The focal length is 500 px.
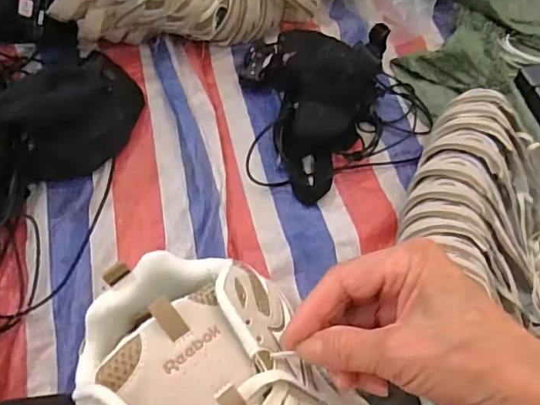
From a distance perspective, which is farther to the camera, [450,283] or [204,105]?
[204,105]

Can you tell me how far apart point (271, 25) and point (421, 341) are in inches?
35.22

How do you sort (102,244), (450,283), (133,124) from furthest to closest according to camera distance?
(133,124), (102,244), (450,283)

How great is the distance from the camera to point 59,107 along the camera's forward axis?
82.5cm

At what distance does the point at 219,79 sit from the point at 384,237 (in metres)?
0.45

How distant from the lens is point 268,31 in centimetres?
102.0

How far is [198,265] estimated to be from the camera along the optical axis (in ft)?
1.09

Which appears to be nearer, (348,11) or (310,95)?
(310,95)

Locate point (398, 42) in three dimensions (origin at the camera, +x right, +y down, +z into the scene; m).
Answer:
(0.273, -0.341, 1.052)

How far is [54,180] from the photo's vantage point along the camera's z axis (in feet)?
2.88

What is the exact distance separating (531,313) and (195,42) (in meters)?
0.78

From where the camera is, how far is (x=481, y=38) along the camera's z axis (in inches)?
39.22

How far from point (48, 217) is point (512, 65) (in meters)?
0.91

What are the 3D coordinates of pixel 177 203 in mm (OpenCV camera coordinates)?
(-155, 1, 859)

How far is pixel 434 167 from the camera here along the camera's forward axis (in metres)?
0.79

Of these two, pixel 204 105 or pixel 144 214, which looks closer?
pixel 144 214

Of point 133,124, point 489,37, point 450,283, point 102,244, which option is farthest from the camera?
point 489,37

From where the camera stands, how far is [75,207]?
863mm

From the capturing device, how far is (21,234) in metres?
0.82

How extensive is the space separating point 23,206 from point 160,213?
0.22 meters

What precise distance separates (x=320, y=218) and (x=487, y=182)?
0.893 ft

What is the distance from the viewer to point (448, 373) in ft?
0.72

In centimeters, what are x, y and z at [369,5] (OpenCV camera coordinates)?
(21.3, -41.9, 105.6)
